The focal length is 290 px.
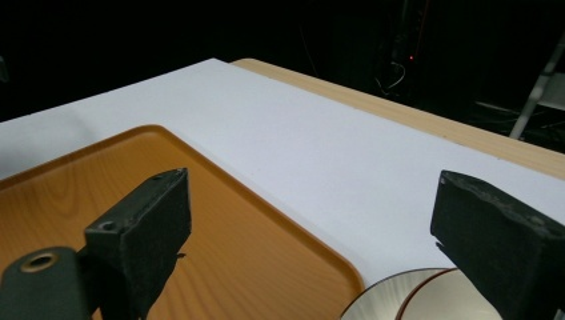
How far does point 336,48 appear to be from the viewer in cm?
147.6

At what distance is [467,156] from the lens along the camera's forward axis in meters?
0.342

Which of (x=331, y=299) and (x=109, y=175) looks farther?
(x=109, y=175)

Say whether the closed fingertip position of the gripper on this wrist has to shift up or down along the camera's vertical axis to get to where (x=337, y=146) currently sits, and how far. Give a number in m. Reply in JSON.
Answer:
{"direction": "up", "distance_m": 0.024}

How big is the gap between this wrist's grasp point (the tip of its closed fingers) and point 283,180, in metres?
0.215

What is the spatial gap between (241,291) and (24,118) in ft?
1.701

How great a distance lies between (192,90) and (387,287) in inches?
19.08

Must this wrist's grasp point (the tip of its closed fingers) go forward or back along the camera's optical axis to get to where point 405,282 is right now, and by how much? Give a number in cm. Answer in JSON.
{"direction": "forward", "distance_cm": 8.2}

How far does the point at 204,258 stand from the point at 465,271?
0.210m

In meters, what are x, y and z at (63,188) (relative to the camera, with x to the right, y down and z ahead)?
(-0.253, 0.033, 0.333)

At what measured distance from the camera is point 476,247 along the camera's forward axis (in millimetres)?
76

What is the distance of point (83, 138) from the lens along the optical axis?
42.7 centimetres

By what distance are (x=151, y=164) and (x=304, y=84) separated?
338mm

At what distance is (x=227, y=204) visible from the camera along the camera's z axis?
29.5cm

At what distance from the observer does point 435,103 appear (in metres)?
1.540

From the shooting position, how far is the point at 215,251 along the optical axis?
0.251 metres

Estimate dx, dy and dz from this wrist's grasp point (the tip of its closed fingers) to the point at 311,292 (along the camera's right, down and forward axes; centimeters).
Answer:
(1.3, 9.3, 10.3)

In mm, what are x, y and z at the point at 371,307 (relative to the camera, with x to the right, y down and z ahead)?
(57, 94, 184)

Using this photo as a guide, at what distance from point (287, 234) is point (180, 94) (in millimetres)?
390

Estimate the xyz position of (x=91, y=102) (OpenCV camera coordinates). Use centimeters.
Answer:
(-35.3, -10.7, 53.2)

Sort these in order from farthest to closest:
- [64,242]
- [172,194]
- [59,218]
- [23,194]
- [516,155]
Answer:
[516,155] → [23,194] → [59,218] → [64,242] → [172,194]

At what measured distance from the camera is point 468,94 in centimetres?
132.4

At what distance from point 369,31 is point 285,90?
103.5cm

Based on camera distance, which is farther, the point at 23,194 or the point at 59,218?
the point at 23,194

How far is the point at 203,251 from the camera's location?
25.1 cm

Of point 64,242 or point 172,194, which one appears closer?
point 172,194

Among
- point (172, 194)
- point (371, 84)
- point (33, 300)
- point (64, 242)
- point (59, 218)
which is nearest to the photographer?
point (33, 300)
